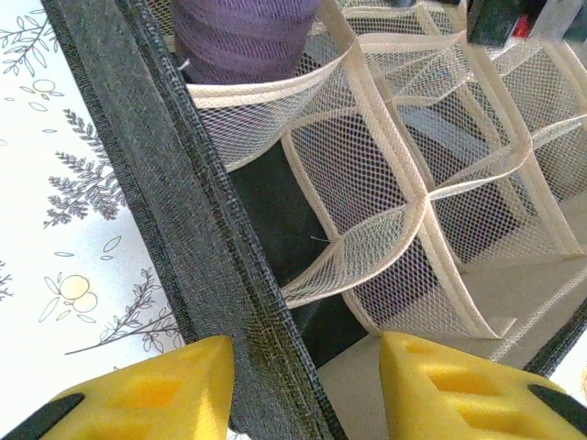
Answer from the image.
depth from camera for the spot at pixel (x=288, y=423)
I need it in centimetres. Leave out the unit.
8.6
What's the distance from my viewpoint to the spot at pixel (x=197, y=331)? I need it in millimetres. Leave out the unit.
140
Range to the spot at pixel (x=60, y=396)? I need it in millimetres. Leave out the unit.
65
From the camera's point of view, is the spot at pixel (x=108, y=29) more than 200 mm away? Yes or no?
No
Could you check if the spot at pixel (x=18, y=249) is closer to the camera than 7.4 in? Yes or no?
Yes
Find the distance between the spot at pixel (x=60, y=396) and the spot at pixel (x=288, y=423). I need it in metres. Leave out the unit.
0.050
